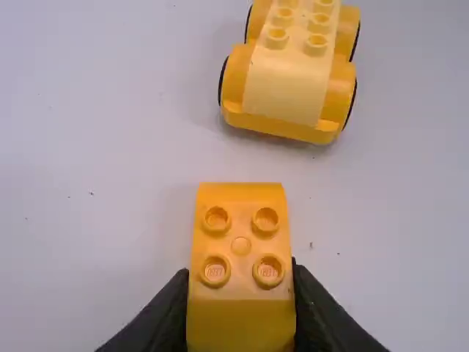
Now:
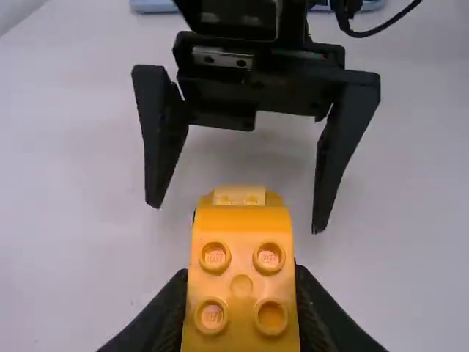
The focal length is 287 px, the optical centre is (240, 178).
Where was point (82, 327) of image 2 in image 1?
[104, 105]
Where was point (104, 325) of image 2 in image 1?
[129, 107]
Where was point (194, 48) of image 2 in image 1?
out of view
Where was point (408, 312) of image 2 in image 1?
out of view
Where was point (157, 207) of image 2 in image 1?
moved
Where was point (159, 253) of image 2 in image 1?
[200, 59]
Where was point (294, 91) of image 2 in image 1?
out of view
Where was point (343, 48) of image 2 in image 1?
moved
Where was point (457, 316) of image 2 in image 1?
out of view
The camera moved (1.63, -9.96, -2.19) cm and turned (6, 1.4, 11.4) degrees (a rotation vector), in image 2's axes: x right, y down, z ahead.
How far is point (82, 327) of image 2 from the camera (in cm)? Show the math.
Match in image 1: (104, 105)
Lens distortion: small
Without the rotation = (104, 105) rotated by (-6, -1.4, -11.4) degrees = (89, 164)
Shift in y = 164 - 327 = -163 px
Pixels from centre = 164 - 178 = -14 px
Depth = (focal length × move down - pixels from centre × move ahead) / shift = (287 × (-9.96) - (-14) × (-2.19)) / (-163) = (-2858.52 - 30.66) / (-163) = -2889.18 / (-163) = 17.7 cm
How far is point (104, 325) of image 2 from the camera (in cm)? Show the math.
Match in image 1: (129, 107)
Lens distortion: small
Without the rotation = (129, 107) rotated by (-6, -1.4, -11.4) degrees = (114, 161)
Shift in y = 161 - 325 = -164 px
Pixels from centre = 161 - 178 = -17 px
Depth = (focal length × move down - pixels from centre × move ahead) / shift = (287 × (-9.96) - (-17) × (-2.19)) / (-164) = (-2858.52 - 37.23) / (-164) = -2895.75 / (-164) = 17.7 cm
